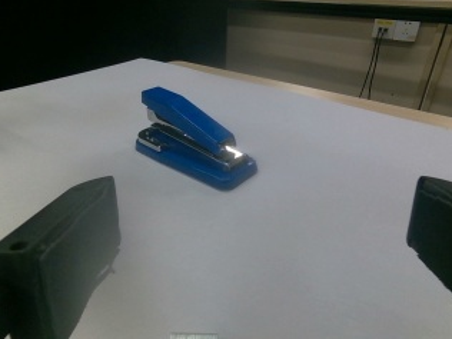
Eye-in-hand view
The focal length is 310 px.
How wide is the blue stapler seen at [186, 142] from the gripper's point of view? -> 5.7 centimeters
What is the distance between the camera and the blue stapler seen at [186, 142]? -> 29.4 centimeters
